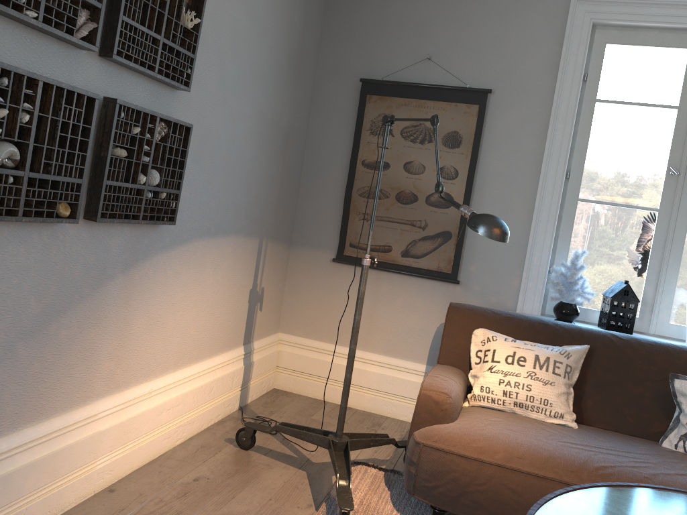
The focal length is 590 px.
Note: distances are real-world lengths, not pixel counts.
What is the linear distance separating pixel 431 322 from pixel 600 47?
5.97ft

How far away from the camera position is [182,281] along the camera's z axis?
2662 mm

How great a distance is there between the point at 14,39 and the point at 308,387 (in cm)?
266

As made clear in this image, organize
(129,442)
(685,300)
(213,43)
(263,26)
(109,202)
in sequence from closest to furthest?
(109,202) < (129,442) < (213,43) < (263,26) < (685,300)

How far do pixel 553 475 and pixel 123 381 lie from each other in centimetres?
167

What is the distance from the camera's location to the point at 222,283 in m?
3.02

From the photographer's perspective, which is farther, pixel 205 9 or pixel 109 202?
pixel 205 9

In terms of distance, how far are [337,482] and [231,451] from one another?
700mm

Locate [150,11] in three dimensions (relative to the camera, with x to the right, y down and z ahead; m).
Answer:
(-0.68, -0.85, 2.08)

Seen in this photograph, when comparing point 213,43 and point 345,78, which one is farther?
point 345,78

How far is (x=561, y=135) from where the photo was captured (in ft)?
10.9

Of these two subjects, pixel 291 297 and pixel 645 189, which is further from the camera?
pixel 291 297

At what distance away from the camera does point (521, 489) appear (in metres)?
2.14

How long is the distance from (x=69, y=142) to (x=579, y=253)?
8.26 feet

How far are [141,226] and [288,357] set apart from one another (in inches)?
68.1

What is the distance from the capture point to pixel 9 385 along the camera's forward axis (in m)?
1.82

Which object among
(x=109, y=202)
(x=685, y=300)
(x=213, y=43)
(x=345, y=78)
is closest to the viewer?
(x=109, y=202)

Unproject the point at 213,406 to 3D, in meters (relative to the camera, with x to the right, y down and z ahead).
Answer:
(-0.67, 0.79, 3.06)

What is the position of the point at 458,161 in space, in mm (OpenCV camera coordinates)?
(670, -538, 3463)

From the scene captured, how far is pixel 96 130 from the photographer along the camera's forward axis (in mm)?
1991

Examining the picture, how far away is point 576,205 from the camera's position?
11.0 ft

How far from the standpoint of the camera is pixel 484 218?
200 cm

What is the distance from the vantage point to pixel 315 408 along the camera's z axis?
3579mm
